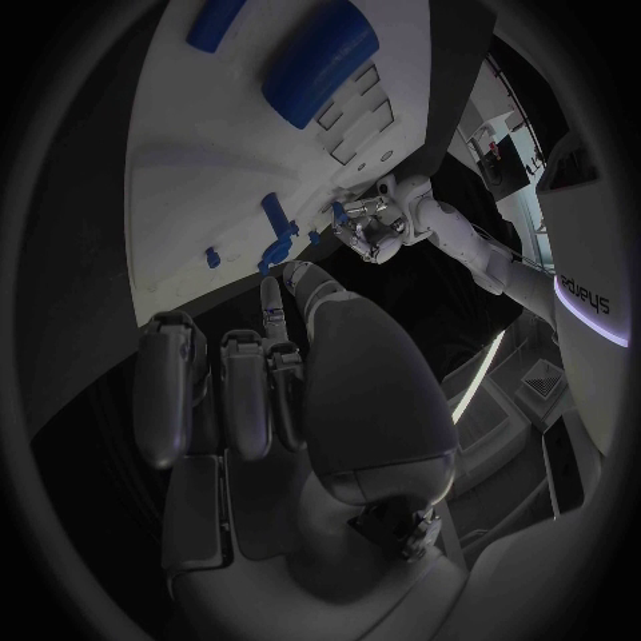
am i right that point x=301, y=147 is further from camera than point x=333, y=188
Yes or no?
No.

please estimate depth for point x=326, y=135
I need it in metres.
0.122

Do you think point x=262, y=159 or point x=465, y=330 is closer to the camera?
point x=262, y=159

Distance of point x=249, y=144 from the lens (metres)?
0.099

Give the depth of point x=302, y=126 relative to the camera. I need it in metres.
0.077

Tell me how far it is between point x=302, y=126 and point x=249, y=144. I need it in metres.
0.047

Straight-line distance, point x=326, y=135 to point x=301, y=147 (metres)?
0.025

